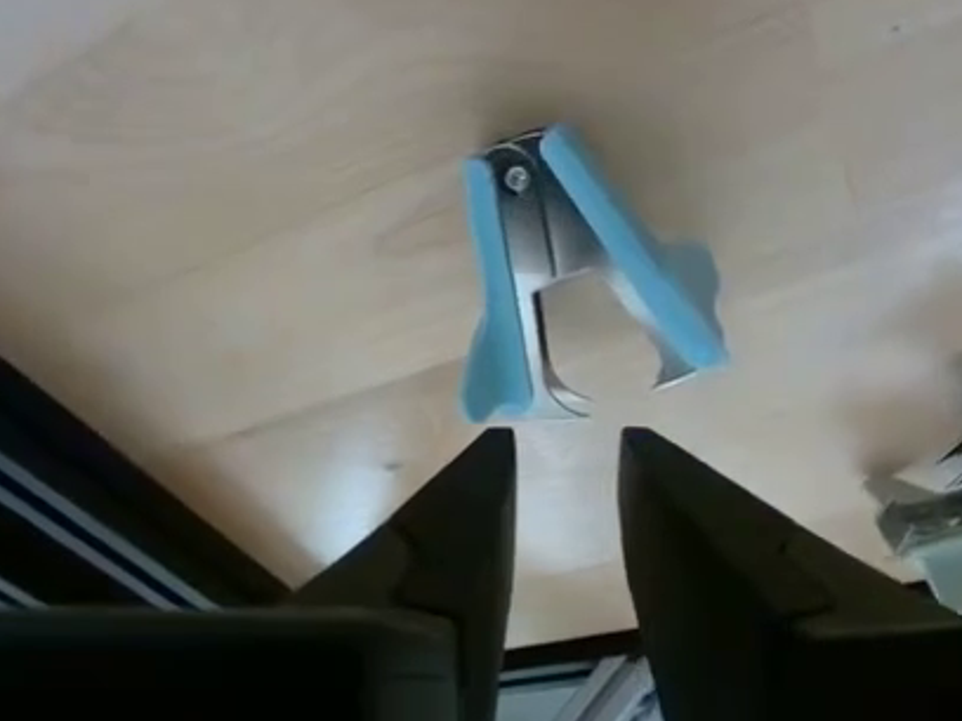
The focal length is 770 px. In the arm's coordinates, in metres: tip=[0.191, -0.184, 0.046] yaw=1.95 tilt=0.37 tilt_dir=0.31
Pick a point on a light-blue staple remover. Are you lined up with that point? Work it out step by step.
Light-blue staple remover: pixel (557, 229)
Where the gripper would land: (555, 311)
Error right in the picture ≈ 0.000 m
Error up in the picture ≈ 0.015 m
Picture right, in the arm's axes = (cos(yaw), sin(yaw)) = (cos(1.95), sin(1.95)) = (-0.370, 0.929)
Picture up, in the arm's axes = (-sin(yaw), cos(yaw)) = (-0.929, -0.370)
Move = error right × picture right + error up × picture up = 0.000 × (-0.370, 0.929) + 0.015 × (-0.929, -0.370) = (-0.014, -0.006) m
Target = tip + move = (0.191, -0.184) + (-0.014, -0.006) = (0.177, -0.190) m
Length of the move = √((-0.014)² + (-0.006)²) = 0.015 m
Lined up (within 0.02 m)? 0.015 < 0.02, so yes
